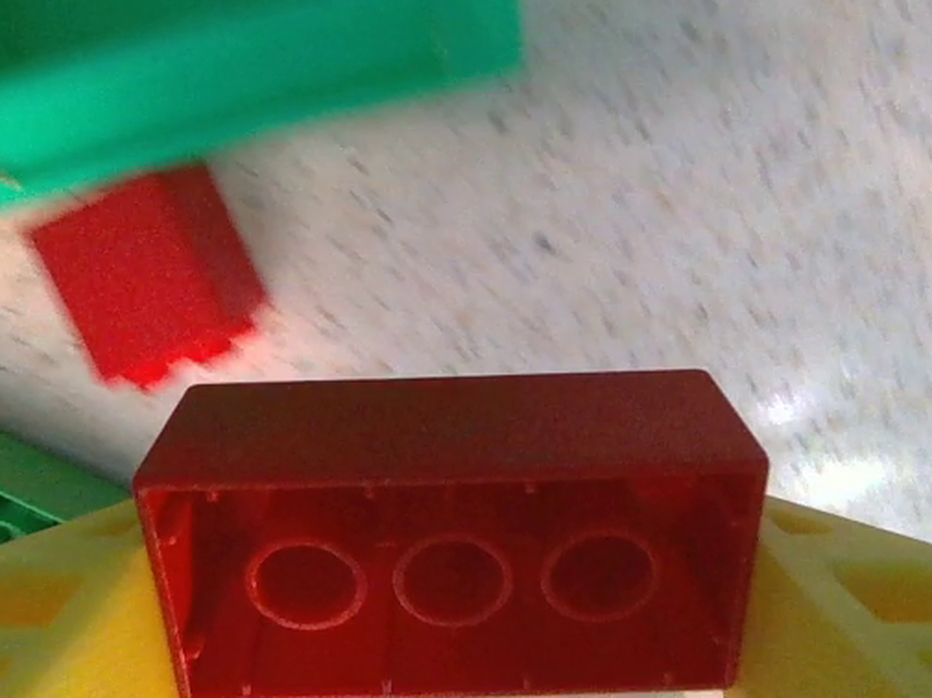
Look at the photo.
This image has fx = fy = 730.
Operator: Compared with the oblong red brick at (453, 534), which side is the small red brick at (148, 274) on in the image, left or right?
Robot: Left.
Operator: In camera depth, does carrying the small red brick at (148, 274) to the oblong red brick at (453, 534) take it farther from the lens or closer to the lens?
Robot: Closer.
Operator: Can you tell me if the small red brick at (148, 274) is too wide for a gripper that opens to 3 cm? Return a boolean.
Robot: True
Operator: On screen, must the oblong red brick at (453, 534) move down or up to reach the small red brick at (148, 274)?
Robot: Up.
